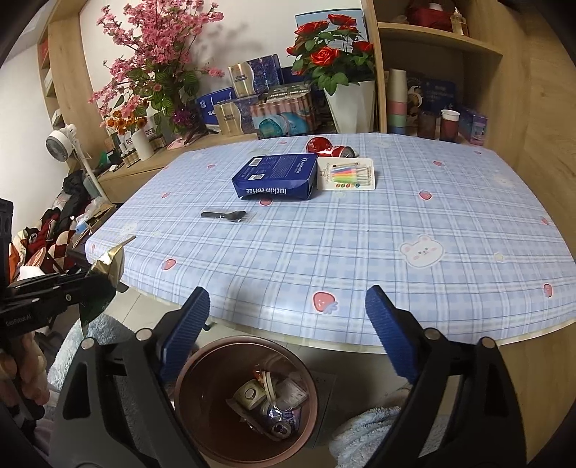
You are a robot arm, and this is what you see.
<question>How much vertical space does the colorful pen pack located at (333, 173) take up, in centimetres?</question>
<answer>approx. 3.5 cm</answer>
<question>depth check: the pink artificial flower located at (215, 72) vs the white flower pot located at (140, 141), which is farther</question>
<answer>the white flower pot</answer>
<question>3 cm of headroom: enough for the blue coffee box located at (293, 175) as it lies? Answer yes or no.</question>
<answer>no</answer>
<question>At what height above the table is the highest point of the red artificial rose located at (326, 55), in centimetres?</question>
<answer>approx. 26.7 cm</answer>
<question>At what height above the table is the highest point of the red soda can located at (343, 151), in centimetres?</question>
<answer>approx. 5.4 cm</answer>
